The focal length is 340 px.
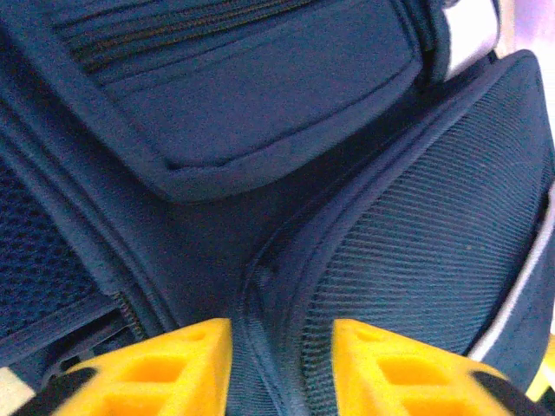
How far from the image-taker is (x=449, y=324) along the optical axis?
137 millimetres

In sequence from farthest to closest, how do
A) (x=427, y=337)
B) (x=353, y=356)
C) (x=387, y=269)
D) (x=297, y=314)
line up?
(x=427, y=337) → (x=387, y=269) → (x=297, y=314) → (x=353, y=356)

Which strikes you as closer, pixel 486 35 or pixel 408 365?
pixel 408 365

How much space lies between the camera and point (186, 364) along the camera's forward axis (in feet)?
0.23

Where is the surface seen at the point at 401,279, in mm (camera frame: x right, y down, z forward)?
(42, 25, 116)

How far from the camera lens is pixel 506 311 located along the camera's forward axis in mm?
163

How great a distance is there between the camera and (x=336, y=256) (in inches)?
3.81

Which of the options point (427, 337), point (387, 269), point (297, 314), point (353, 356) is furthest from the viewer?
point (427, 337)

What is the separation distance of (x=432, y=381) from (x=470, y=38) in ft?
0.51

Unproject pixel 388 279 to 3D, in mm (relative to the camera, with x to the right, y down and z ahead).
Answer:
(36, 24, 112)

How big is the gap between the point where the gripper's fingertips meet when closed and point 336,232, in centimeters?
2.8

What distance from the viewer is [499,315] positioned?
0.16 metres

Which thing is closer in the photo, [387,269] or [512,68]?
[387,269]

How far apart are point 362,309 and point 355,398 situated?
0.136 ft

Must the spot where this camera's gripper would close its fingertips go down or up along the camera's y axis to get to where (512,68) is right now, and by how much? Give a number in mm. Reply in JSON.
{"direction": "up", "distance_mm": 97}

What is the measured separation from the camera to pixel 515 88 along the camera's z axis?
0.16 metres

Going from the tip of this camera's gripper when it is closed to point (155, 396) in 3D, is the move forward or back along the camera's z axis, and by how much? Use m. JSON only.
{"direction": "back", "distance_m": 0.037}

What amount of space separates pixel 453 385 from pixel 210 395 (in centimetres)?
4.5

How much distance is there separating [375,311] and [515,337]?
118mm

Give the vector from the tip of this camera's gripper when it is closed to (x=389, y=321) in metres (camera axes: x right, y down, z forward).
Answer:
(0.037, 0.009, 0.019)

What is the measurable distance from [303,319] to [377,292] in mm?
31

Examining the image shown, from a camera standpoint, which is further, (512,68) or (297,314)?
(512,68)

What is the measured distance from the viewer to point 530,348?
7.56 inches

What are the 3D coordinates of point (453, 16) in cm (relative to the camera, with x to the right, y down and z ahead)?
(7.6, -8.3, 14.6)

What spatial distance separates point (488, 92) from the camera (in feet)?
0.48

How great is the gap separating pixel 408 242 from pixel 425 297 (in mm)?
24

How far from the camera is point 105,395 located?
57 mm
